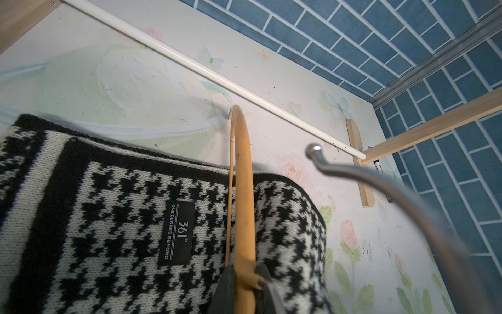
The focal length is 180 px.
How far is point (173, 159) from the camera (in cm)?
20.0
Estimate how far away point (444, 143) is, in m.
0.48
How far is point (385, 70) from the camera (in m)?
0.54
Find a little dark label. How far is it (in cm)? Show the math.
Position in the image: (175, 250)
Opposite edges: (162, 232), (192, 235)
Apparent size = √((192 - 162)² + (235 - 232)²) = 30 px
True size ≈ 2.7 cm
Distance from the camera = focal length × true size / apparent size = 180 × 2.7 / 30 = 16.2 cm
